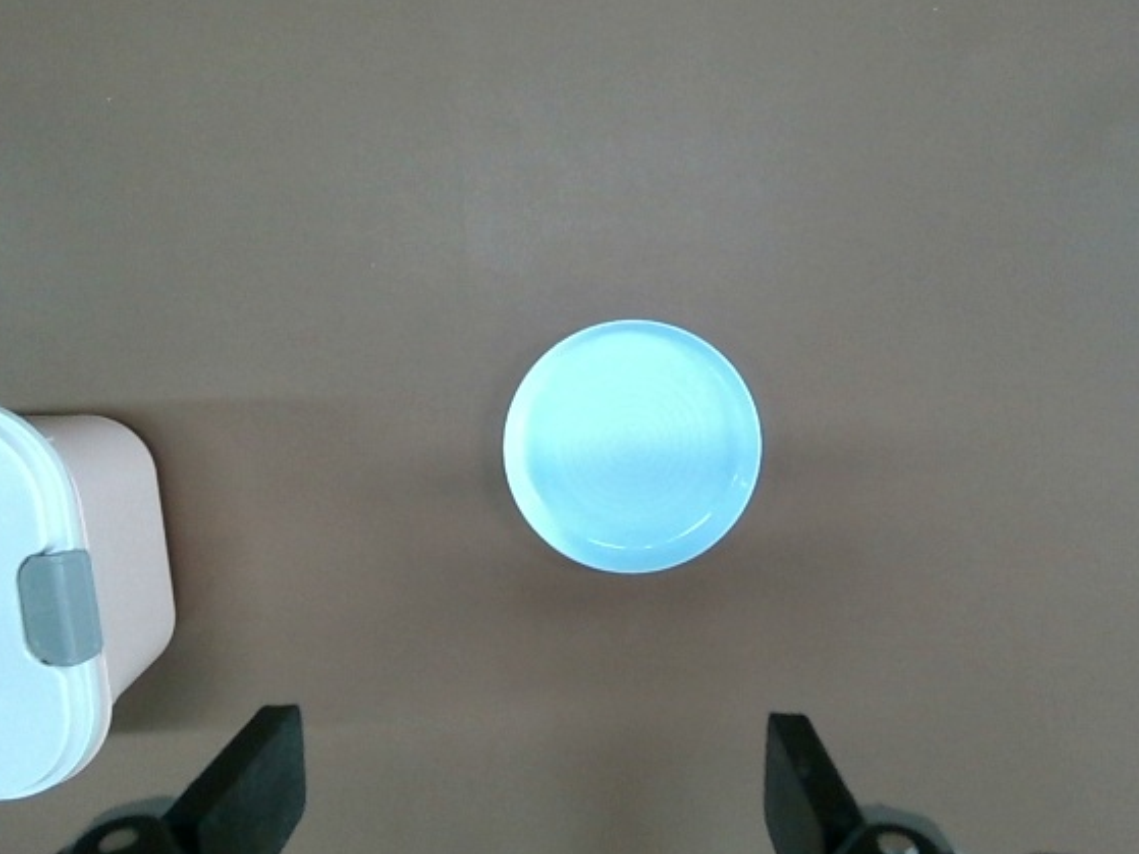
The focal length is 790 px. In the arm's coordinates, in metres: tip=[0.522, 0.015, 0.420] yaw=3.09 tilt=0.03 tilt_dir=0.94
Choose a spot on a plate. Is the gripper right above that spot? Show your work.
Plate: at (632, 435)
Going straight down, the gripper lands at: (583, 444)
Error right in the picture: about 0.037 m
Error up in the picture: about 0.006 m
Picture right, in the arm's axes = (cos(yaw), sin(yaw)) = (cos(3.09), sin(3.09)) = (-0.999, 0.052)
Picture up, in the arm's axes = (-sin(yaw), cos(yaw)) = (-0.052, -0.999)
Move = error right * picture right + error up * picture up = 0.037 * (-0.999, 0.052) + 0.006 * (-0.052, -0.999) = (-0.037, -0.004) m
Goal = tip + move = (0.522, 0.015) + (-0.037, -0.004) = (0.485, 0.011) m
Distance to move = sqrt((-0.037)^2 + (-0.004)^2) = 0.037 m
Lined up (within 0.02 m)? 0.037 >= 0.02, so no
